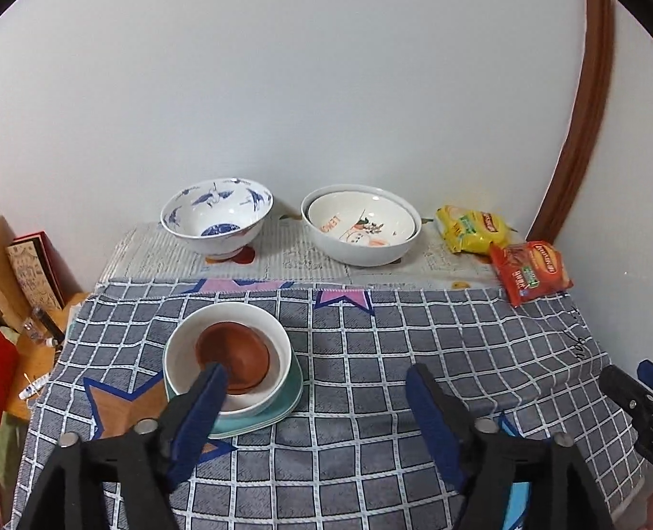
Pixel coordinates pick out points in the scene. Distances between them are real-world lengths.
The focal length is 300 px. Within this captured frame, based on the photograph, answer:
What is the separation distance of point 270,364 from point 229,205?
0.334m

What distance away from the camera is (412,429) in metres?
0.266

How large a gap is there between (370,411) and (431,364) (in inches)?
4.17

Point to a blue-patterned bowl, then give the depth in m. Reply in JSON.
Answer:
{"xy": [216, 216], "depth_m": 0.499}

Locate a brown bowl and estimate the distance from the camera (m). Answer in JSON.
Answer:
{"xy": [233, 356], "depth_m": 0.268}

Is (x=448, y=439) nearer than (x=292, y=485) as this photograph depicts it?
Yes

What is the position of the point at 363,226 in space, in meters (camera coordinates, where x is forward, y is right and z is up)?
(0.530, 0.067, 0.070)

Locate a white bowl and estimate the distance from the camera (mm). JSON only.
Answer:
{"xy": [186, 343], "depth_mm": 259}

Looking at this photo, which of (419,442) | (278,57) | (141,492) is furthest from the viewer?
(278,57)

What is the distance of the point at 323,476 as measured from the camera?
0.741ft

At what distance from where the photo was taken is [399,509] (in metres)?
0.203

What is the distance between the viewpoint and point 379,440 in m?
0.255

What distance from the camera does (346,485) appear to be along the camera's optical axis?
0.731 ft

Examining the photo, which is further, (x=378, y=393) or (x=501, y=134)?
(x=501, y=134)

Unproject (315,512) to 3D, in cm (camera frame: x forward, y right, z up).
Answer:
(19.8, -0.8, -22.4)

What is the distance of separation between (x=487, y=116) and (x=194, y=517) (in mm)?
752

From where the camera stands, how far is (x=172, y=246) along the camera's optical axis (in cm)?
46.8

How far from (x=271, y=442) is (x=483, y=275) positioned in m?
0.439

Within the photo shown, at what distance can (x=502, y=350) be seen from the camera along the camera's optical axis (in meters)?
0.360

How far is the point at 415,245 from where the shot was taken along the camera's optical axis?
52.3 cm
